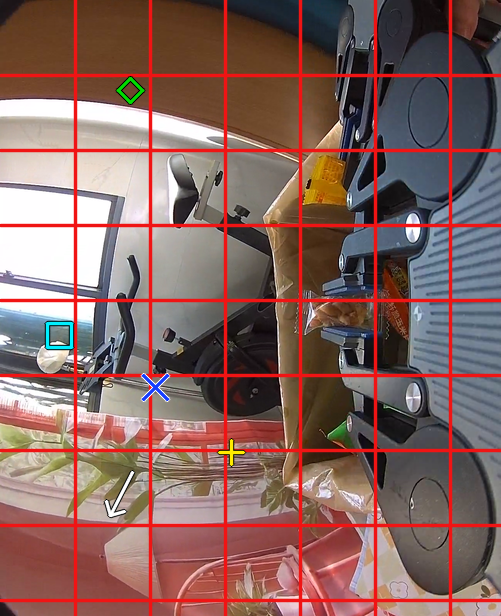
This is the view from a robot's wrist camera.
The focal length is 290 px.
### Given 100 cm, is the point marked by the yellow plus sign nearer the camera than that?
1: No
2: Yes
2

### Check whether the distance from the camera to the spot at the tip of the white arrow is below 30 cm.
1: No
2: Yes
1

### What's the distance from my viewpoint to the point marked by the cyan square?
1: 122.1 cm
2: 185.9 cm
1

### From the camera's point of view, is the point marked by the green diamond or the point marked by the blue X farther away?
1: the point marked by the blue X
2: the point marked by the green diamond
1

